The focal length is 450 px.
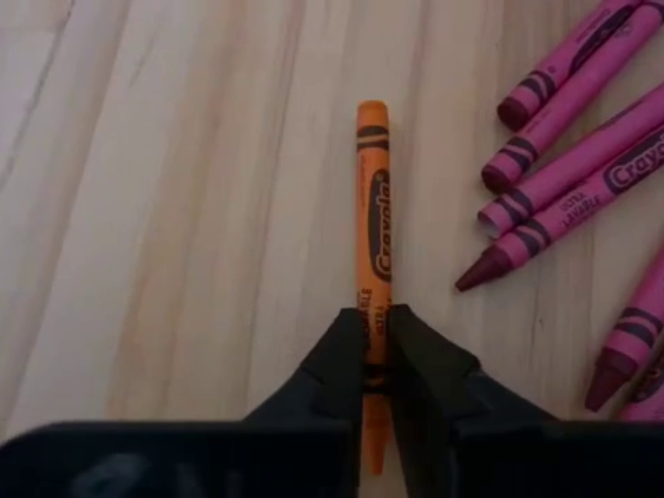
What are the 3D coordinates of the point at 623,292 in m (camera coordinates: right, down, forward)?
(0.069, 0.010, 0.104)

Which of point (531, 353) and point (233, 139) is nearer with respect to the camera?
point (531, 353)

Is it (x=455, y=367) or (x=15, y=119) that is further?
(x=15, y=119)

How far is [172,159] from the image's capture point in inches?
4.87

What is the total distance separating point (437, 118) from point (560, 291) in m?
0.054

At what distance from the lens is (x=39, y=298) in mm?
118

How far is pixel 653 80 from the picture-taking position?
0.382ft

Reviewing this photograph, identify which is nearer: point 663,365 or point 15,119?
point 663,365

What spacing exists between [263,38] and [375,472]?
11.9cm

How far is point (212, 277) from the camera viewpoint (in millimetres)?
115

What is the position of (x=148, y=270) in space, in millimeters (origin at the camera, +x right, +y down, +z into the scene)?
(-47, 6, 117)

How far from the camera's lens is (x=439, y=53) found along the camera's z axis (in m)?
0.124

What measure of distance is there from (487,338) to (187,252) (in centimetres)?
7.8

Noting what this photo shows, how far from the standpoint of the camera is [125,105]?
129mm

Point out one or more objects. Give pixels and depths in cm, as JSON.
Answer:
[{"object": "wooden tabletop", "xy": [104, 208], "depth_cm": 12.2}, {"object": "single orange wax crayon", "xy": [372, 237], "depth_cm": 10.7}]

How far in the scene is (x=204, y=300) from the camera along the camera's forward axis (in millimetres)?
114

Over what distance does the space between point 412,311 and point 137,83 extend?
0.332ft

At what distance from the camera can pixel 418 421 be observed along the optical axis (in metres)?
0.076
